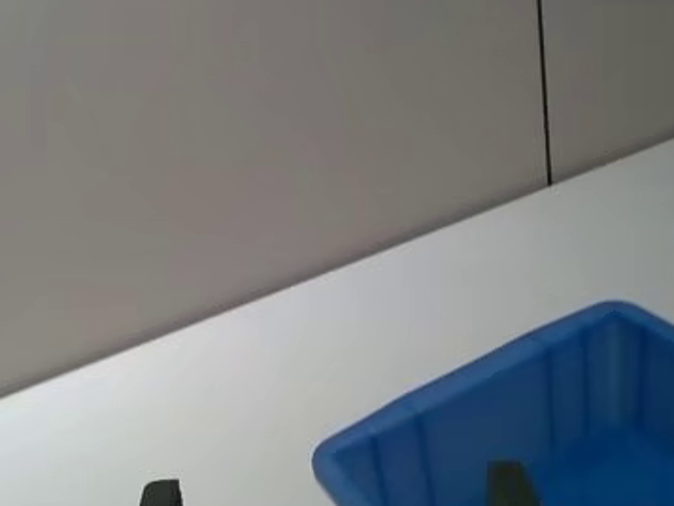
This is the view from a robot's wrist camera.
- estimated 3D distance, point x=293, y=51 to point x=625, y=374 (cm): 30
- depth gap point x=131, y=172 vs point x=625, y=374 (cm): 12
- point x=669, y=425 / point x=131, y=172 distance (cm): 35
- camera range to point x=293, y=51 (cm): 51
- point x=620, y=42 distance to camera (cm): 64
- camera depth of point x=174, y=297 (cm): 54
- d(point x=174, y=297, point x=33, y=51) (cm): 20
